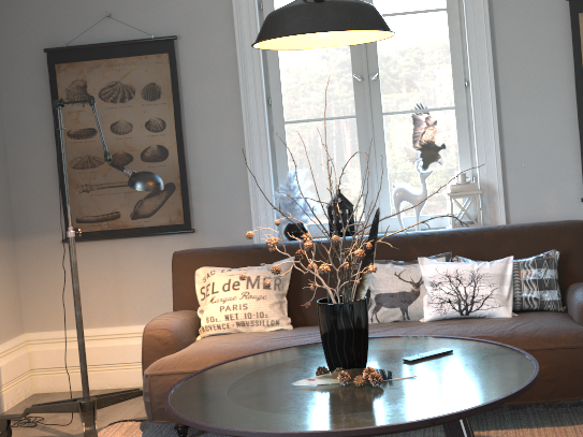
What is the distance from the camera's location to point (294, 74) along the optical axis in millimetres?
5457

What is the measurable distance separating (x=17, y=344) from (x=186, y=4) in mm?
2183

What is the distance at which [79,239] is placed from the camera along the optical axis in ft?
18.5

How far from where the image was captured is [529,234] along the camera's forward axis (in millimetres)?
4691

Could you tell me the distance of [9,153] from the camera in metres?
5.72

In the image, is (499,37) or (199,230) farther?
(199,230)

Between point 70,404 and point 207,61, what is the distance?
206 cm

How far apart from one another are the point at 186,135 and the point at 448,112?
1.51 m

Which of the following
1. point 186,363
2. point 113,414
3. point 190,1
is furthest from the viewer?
point 190,1

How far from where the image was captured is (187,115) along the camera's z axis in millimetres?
5530

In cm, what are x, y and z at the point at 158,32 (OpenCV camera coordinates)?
(-77, -107, 552)

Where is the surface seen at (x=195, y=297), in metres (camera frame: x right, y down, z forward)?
(-0.49, 0.40, 4.94)

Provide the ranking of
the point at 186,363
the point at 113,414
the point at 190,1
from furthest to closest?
the point at 190,1 > the point at 113,414 > the point at 186,363

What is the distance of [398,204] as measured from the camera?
5208mm

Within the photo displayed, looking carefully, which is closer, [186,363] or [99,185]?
[186,363]

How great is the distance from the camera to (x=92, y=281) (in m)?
5.70

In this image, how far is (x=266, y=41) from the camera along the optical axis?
3397 millimetres

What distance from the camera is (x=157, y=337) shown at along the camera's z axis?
4.45m

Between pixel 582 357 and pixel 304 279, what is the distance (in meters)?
1.47

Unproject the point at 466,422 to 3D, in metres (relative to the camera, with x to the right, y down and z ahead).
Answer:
(0.55, 0.64, 2.97)

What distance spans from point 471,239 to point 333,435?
222 cm

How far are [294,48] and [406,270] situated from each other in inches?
58.2
